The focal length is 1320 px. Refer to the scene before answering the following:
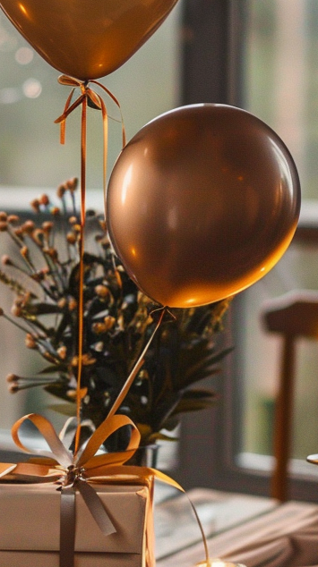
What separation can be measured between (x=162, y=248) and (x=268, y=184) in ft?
0.35

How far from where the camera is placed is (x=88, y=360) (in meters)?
1.35

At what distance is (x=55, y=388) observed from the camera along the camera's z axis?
1428 mm

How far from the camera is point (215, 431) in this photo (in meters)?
2.83

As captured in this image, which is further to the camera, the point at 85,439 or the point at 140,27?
the point at 85,439

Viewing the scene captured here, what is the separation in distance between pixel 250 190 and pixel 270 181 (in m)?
0.02

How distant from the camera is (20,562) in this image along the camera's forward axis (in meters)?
1.13

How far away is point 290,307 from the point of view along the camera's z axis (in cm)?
225

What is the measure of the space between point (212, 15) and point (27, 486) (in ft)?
5.90

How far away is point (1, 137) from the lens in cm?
304

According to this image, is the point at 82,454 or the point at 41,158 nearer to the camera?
the point at 82,454

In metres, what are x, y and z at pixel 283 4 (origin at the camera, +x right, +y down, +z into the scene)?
(0.26, -0.58, 2.75)

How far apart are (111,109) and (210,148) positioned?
1.77 metres

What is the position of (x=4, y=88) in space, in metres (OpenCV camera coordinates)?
(-0.35, -0.45, 3.01)

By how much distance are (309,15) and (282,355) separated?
843 millimetres

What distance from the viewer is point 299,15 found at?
9.02ft

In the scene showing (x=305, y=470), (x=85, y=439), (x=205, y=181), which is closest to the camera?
(x=205, y=181)

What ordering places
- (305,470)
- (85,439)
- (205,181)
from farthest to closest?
(305,470), (85,439), (205,181)

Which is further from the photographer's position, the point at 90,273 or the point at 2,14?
the point at 2,14

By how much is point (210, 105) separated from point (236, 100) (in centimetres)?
167

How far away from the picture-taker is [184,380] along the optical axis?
145cm

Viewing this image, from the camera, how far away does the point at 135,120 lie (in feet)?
9.58

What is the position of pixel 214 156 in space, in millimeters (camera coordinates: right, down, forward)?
(47, -108, 1127)
